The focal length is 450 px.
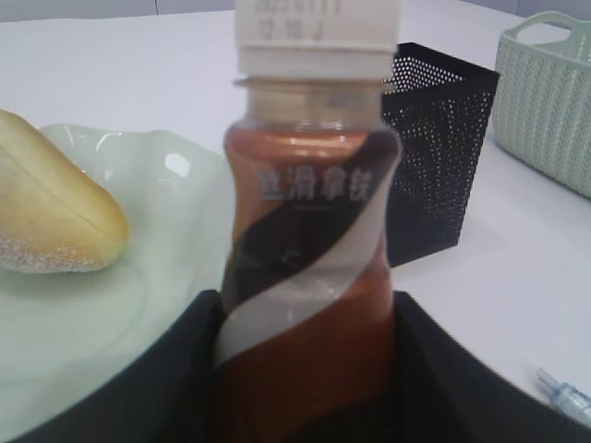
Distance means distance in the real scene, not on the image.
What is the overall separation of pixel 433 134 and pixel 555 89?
0.517 feet

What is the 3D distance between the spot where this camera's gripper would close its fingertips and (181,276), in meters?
0.15

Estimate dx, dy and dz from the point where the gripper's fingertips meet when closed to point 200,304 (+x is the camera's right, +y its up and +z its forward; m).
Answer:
(-0.025, 0.008, -0.011)

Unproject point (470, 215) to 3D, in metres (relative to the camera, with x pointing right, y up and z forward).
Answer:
(0.121, -0.006, 0.318)

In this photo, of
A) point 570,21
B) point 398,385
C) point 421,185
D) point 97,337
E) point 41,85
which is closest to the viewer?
point 398,385

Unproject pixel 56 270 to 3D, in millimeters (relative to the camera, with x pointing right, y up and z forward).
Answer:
(-126, -34, 241)

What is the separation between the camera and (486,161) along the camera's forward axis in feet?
1.27

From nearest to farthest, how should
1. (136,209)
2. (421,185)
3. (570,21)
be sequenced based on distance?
(421,185), (136,209), (570,21)

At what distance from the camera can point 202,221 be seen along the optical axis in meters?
0.27

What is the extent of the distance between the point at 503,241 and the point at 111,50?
1.872 feet

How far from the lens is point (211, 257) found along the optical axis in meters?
0.25

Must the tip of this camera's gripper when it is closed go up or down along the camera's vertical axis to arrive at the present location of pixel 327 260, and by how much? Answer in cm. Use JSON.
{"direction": "up", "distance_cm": 2.1}

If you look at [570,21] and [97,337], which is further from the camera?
[570,21]

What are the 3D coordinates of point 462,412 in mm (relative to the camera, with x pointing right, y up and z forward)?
(25, -31, 69)

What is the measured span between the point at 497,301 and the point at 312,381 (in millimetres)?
191

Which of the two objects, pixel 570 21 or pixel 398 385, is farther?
pixel 570 21

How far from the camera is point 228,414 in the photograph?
9.5 centimetres

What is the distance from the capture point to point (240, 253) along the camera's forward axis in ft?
0.30

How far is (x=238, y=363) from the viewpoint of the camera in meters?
0.09

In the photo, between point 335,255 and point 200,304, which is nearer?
point 335,255

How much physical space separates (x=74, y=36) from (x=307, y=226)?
2.430ft

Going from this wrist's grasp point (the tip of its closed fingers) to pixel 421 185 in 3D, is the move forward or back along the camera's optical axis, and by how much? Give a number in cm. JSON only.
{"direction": "forward", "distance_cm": 12.6}

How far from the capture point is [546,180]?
36.1 centimetres

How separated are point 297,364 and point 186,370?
0.02 meters

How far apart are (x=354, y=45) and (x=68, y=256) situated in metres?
0.21

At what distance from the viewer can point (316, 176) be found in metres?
0.08

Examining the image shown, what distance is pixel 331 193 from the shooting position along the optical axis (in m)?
0.08
